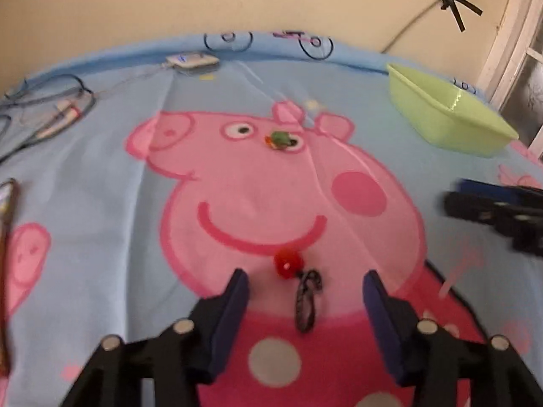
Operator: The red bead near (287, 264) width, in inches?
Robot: 0.6
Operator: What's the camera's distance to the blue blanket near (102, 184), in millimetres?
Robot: 143
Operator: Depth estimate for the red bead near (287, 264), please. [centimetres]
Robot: 12.7
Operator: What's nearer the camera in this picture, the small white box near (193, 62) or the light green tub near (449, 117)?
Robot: light green tub
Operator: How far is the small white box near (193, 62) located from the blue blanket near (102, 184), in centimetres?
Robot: 26.0
